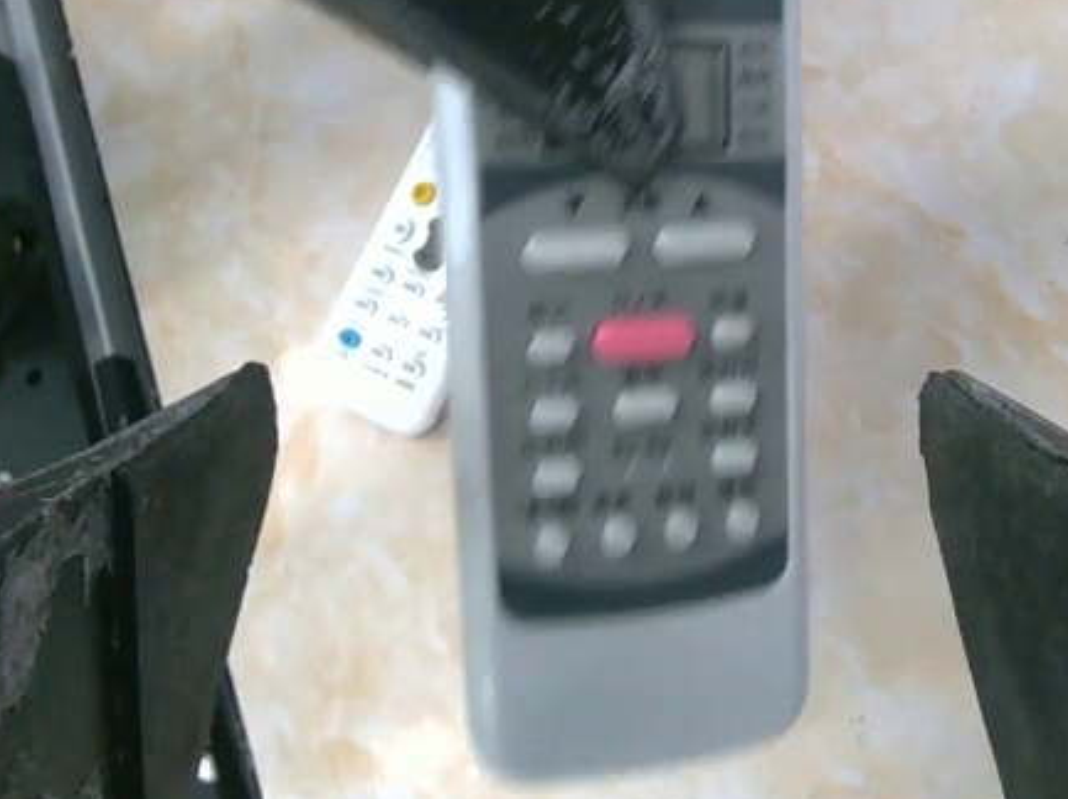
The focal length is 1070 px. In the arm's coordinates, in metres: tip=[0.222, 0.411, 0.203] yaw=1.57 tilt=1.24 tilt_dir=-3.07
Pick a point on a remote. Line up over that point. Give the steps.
Remote: at (627, 334)
Where the gripper would land: (596, 395)
Offset right in the image ≈ 0.005 m
Offset up in the image ≈ 0.007 m
Image right, in the arm's axes = (cos(yaw), sin(yaw)) = (cos(1.57), sin(1.57)) = (0.001, 1.000)
Image up, in the arm's axes = (-sin(yaw), cos(yaw)) = (-1.000, 0.001)
Move = offset right * image right + offset up * image up = 0.005 * (0.001, 1.000) + 0.007 * (-1.000, 0.001) = (-0.007, 0.005) m
Target = tip + move = (0.222, 0.411) + (-0.007, 0.005) = (0.215, 0.416) m
Distance to move = sqrt((-0.007)^2 + 0.005^2) = 0.009 m
Lined up to begin with (within 0.02 m)? 0.009 < 0.02, so yes
